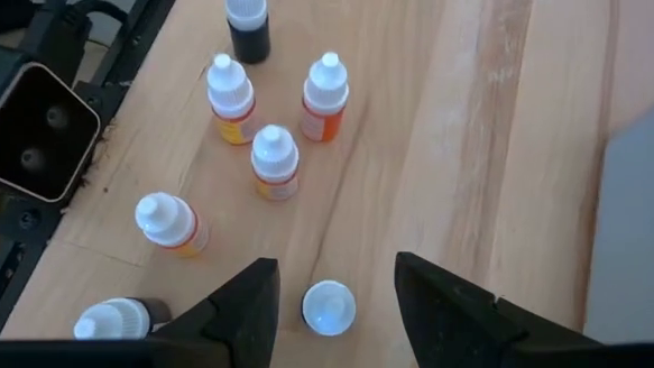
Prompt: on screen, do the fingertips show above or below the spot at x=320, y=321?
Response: above

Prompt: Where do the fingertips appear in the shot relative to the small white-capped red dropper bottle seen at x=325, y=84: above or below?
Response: below

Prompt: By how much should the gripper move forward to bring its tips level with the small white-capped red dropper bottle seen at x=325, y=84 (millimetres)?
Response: 46

